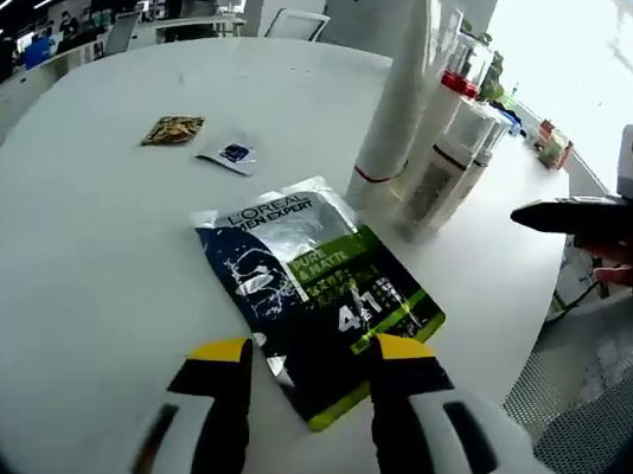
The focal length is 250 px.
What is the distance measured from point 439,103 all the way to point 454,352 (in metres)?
0.183

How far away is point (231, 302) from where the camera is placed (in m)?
0.138

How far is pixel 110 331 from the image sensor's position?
103mm

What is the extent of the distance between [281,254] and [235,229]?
3.8 centimetres

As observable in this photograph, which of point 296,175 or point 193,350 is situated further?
point 296,175

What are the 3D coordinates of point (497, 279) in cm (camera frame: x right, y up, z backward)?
(17.9, -4.4, -19.7)

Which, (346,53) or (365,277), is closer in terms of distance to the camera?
(365,277)

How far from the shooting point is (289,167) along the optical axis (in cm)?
22.7

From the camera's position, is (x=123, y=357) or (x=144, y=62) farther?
(x=144, y=62)

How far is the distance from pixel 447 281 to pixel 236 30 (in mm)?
2692

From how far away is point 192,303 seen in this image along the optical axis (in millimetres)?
131

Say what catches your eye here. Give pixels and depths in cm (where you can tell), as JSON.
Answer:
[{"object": "sachet", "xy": [318, 295], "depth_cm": 15.0}, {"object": "window", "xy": [590, 46]}, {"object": "white table", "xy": [81, 248]}, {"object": "tube", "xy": [401, 82], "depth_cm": 12.4}]

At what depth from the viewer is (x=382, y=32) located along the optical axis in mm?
2095

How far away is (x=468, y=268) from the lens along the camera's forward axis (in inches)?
7.76

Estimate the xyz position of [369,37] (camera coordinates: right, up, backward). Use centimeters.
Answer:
(66.0, 238.7, -225.1)

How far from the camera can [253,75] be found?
0.391 meters

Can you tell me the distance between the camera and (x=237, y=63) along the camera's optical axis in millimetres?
436

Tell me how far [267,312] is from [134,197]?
146mm
